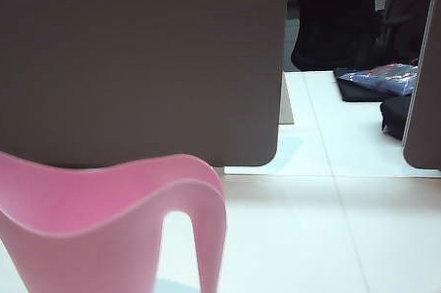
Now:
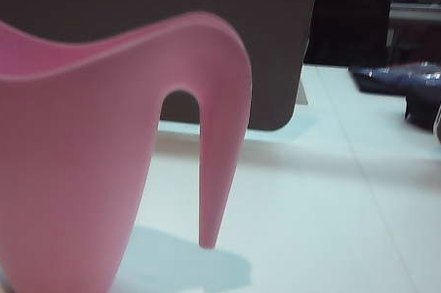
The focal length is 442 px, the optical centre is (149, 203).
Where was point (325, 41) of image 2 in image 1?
[315, 24]
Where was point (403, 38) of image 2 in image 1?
[394, 6]
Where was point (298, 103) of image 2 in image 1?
[284, 125]
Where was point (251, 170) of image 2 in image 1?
[246, 206]
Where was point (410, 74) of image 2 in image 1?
[387, 78]
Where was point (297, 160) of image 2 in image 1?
[283, 191]
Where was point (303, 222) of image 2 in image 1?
[288, 258]
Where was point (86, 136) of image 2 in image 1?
[112, 256]
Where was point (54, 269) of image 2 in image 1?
out of view
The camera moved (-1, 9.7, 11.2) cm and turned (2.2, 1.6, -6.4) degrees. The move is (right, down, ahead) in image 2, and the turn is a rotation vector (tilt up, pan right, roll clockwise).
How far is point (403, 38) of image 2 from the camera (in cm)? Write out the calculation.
Match in image 1: (394, 6)
Lens distortion: small
With the camera's turn undone = (394, 6) rotated by (-2.2, -1.6, 6.4) degrees = (393, 56)
Disparity in y = 56 − 38 = 18 px
Pixels from centre = 56 − 203 = -147 px
Depth = (focal length × move down − pixels from centre × move ahead) / disparity = (442 × 9.7 − (-147) × 11.2) / 18 = (4287.4 − (-1646.4)) / 18 = 5933.8 / 18 = 329.7 cm
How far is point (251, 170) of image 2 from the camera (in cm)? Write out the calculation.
Match in image 1: (246, 206)
Lens distortion: small
With the camera's turn undone = (246, 206) rotated by (-2.2, -1.6, 6.4) degrees = (231, 233)
Disparity in y = 233 − 170 = 63 px
Pixels from centre = 233 − 203 = 30 px
Depth = (focal length × move down − pixels from centre × move ahead) / disparity = (442 × 9.7 − 30 × 11.2) / 63 = (4287.4 − 336) / 63 = 3951.4 / 63 = 62.7 cm
